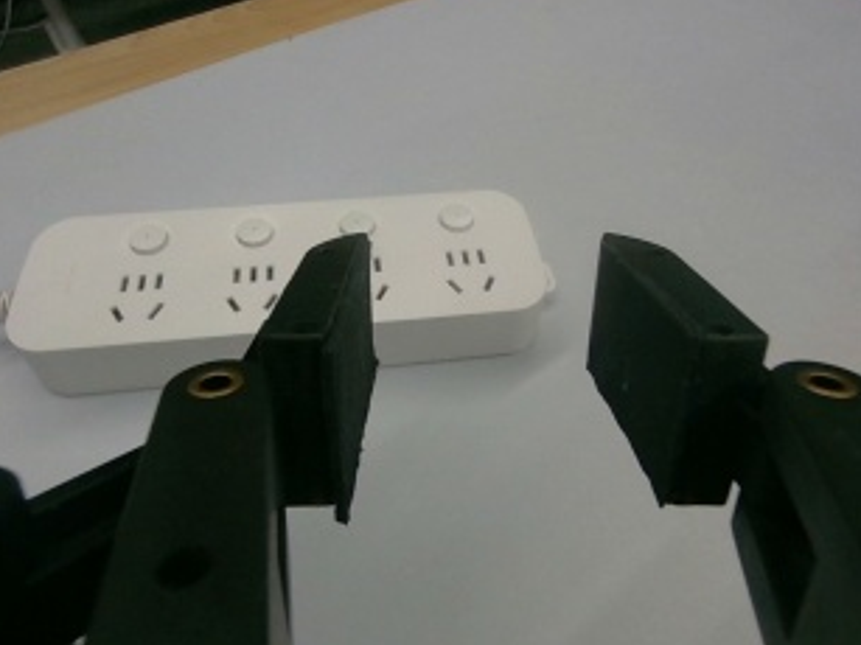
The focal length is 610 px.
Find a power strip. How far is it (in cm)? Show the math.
Pixel: (150, 290)
Edges: (11, 311), (544, 266)
Size in pixels = sqrt((544 - 11)^2 + (311 - 266)^2) = 535 px
True size ≈ 20.4 cm
Depth = focal length * true size / size in pixels = 610 * 20.4 / 535 = 23.3 cm
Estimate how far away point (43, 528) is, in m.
0.067
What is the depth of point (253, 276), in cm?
24.0
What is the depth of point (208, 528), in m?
0.055
